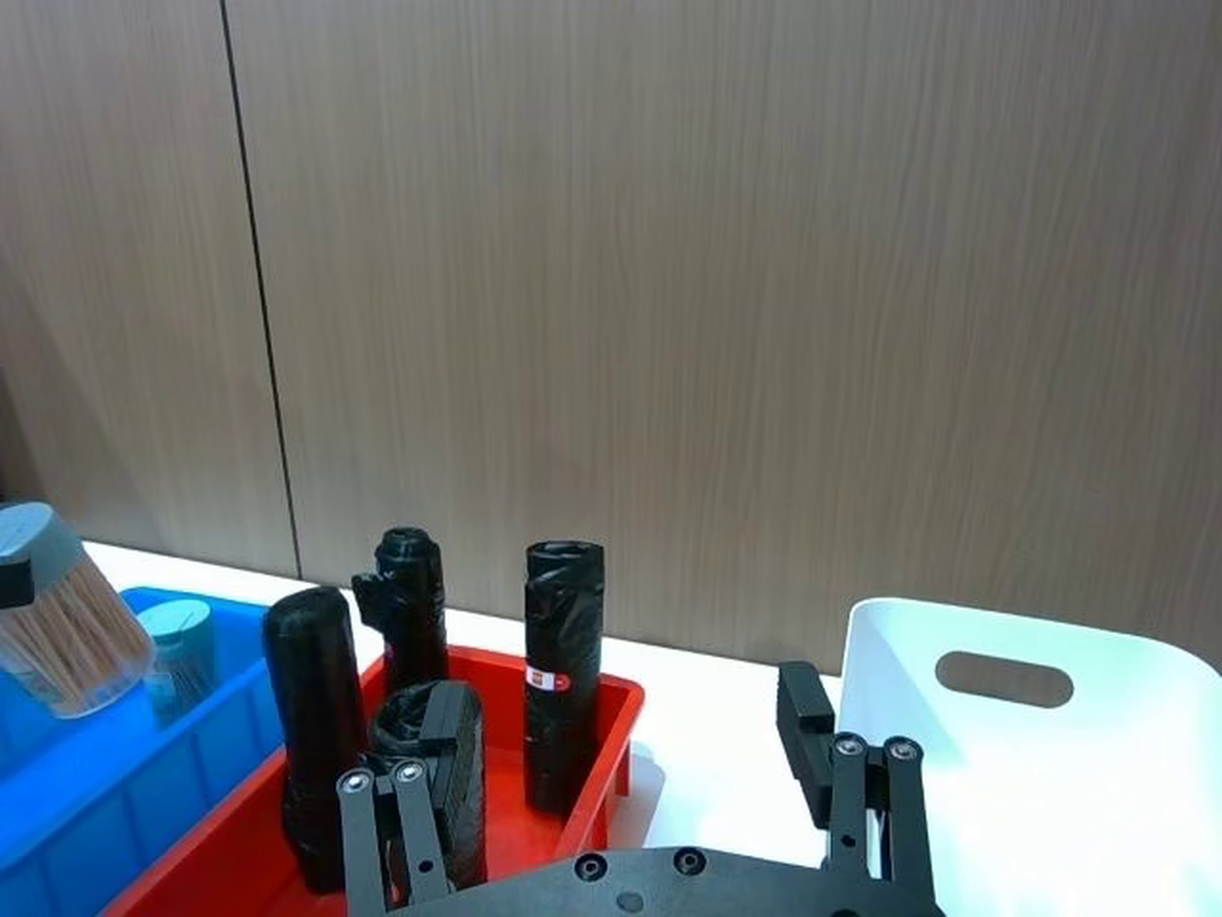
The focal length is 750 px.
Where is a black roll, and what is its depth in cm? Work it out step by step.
Position in the image: (562, 568)
Edges: (528, 676), (597, 679)
Apparent size = √((597 - 528)² + (679 - 676)²) = 69 px
Actual size ≈ 4.0 cm
Distance from the camera = focal length · actual size / apparent size = 750 · 4.0 / 69 = 43.5 cm
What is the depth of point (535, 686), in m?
0.43
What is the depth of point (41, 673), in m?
0.29
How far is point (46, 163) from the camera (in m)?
0.68
